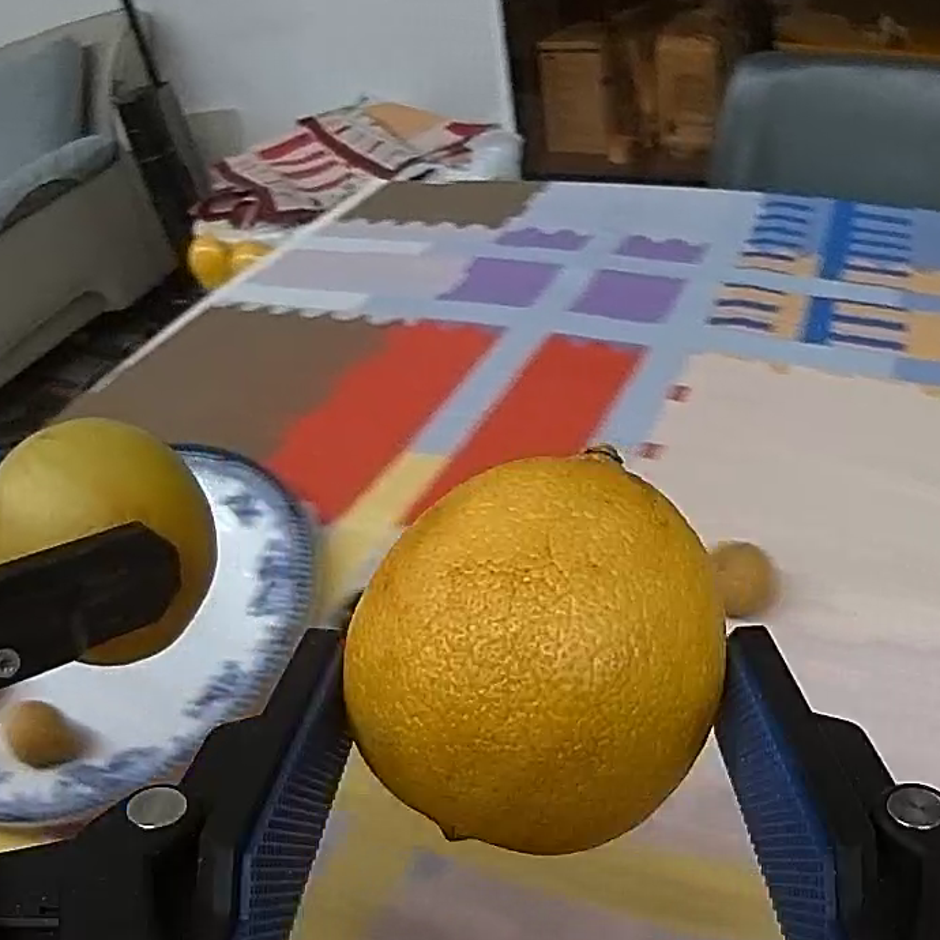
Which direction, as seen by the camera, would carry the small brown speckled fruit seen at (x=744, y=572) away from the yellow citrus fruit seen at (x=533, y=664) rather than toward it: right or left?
right

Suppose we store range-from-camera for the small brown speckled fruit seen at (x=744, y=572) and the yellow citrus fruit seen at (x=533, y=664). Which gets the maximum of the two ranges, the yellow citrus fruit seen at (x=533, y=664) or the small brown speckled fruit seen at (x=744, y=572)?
the small brown speckled fruit

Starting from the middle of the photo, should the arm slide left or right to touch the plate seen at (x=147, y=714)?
left

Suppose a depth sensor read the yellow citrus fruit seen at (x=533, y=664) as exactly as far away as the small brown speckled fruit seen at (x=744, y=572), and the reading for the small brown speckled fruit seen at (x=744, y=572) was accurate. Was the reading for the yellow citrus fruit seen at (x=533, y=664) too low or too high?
too high

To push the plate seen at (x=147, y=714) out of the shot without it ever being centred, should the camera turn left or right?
right

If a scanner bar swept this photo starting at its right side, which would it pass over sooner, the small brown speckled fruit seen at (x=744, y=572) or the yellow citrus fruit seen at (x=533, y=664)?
the small brown speckled fruit

